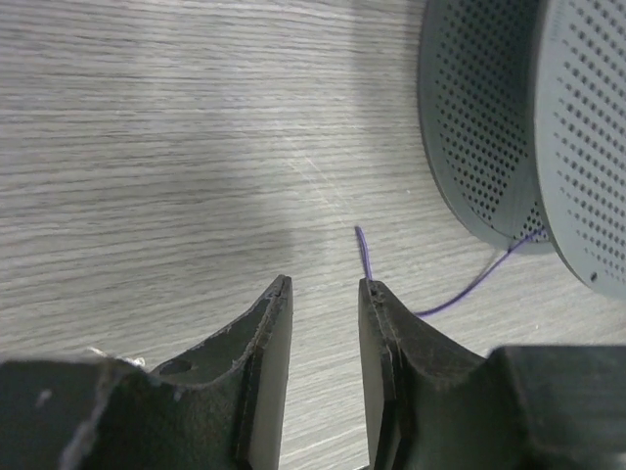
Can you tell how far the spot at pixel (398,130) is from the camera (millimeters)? 179 mm.
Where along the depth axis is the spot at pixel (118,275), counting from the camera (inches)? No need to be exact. Maybe 6 in.
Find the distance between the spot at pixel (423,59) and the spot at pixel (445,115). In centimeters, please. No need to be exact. Around 3 cm.
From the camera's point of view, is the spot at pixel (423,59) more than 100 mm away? Yes.
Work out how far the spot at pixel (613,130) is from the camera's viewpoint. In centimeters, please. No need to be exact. Roughly 14 cm from the viewpoint.
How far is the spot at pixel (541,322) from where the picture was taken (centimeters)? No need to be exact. Around 26 cm.
